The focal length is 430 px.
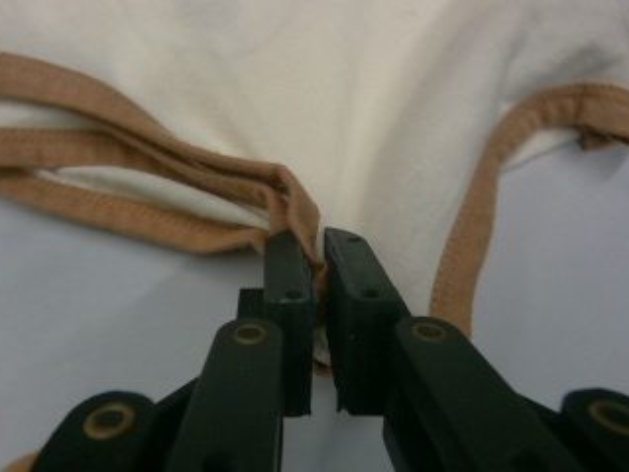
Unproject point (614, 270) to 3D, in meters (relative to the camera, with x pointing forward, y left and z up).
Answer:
(0.138, -0.091, -0.011)

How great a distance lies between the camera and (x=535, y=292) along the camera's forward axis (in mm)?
133

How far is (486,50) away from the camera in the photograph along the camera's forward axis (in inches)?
6.09

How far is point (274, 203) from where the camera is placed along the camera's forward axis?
107 mm

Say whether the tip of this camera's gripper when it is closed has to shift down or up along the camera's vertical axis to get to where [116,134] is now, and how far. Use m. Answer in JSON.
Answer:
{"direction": "up", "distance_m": 0.035}

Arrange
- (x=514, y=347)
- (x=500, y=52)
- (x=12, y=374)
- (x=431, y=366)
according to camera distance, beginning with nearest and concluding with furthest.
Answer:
(x=431, y=366) < (x=12, y=374) < (x=514, y=347) < (x=500, y=52)

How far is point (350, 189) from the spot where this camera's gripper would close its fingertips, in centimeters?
2.7

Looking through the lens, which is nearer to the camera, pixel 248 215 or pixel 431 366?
pixel 431 366

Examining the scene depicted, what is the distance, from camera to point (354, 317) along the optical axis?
0.253ft

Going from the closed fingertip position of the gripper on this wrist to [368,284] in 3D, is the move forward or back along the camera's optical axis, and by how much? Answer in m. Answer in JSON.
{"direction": "back", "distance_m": 0.032}

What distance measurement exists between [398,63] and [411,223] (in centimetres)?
6.3

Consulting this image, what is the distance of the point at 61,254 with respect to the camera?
113 mm

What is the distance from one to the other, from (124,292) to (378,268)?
7.0cm

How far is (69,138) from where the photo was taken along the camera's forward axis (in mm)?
111

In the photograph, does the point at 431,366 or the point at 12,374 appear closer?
the point at 431,366

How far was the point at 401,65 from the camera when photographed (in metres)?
0.15

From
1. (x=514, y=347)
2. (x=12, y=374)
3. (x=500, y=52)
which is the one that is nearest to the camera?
(x=12, y=374)

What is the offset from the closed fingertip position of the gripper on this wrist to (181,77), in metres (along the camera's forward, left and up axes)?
(0.012, 0.039, 0.056)

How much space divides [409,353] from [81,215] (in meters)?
0.08

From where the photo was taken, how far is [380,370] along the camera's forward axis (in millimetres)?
78

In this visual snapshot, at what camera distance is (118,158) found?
111 mm

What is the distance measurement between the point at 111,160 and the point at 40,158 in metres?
0.02

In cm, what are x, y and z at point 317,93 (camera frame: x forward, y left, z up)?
(13.8, -0.1, 4.6)

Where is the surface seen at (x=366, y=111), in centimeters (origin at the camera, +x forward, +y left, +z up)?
(14.1, -1.7, 4.1)

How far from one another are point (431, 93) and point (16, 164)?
0.12 m

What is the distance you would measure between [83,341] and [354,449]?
7.6 centimetres

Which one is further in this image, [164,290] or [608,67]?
[608,67]
